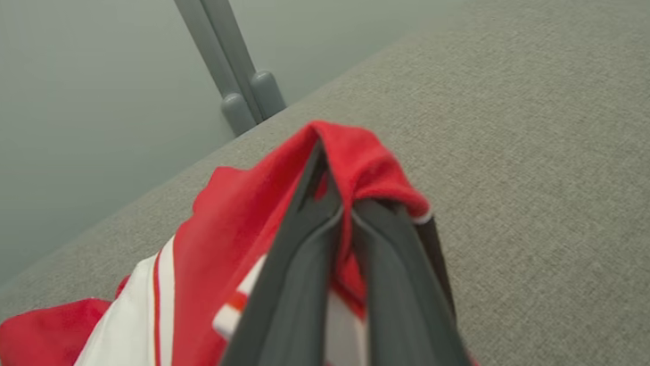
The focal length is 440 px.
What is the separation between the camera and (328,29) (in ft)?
2.180

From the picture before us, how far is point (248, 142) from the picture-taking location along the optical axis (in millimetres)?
378

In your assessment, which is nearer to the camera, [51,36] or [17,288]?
[17,288]

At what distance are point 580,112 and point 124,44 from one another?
47.8cm

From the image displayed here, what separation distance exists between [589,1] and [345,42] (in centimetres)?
38.3

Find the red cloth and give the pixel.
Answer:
(226, 237)

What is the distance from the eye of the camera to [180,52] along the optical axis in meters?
0.550

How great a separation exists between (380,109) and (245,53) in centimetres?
33.3

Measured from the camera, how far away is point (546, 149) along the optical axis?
0.909 ft

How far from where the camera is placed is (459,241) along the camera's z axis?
249 millimetres

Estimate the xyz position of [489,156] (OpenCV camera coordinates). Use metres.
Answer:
(0.106, -0.017, 0.284)

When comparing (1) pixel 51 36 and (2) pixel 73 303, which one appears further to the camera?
(1) pixel 51 36

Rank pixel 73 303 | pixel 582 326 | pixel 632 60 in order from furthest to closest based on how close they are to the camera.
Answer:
pixel 632 60 > pixel 73 303 > pixel 582 326

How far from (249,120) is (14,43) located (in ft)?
1.024

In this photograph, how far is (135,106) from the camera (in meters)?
0.548

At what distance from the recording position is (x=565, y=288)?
22.1 cm

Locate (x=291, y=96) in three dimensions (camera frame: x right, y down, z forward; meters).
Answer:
(-0.056, -0.140, 0.700)

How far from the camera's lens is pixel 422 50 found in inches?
15.63
